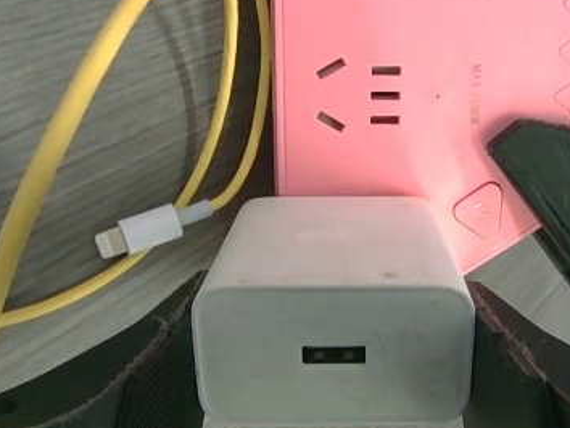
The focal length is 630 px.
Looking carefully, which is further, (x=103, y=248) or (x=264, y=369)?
(x=103, y=248)

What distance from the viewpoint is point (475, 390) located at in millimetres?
116

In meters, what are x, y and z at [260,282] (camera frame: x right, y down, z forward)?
(-0.004, 0.012, 0.116)

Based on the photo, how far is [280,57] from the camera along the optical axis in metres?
0.16

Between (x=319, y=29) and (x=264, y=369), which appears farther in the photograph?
(x=319, y=29)

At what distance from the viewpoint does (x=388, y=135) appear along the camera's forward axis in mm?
162

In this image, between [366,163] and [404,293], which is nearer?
[404,293]

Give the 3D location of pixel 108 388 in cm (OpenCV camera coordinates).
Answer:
(-2.3, 2.3, 8.6)

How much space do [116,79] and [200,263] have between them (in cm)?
5.7

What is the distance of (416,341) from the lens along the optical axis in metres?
0.12

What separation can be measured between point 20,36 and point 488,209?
11.9 centimetres

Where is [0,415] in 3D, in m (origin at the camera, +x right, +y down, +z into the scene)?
(-0.032, 0.023, 0.074)

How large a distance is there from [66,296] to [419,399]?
86 mm

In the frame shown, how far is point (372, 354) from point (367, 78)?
0.07 meters

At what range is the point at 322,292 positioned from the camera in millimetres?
114

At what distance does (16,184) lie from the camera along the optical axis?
145 millimetres

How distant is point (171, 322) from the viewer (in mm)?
116

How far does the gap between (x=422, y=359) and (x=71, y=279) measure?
0.290ft

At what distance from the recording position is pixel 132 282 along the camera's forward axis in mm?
171

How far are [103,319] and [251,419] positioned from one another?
0.06 meters

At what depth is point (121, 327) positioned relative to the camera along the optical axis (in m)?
0.17
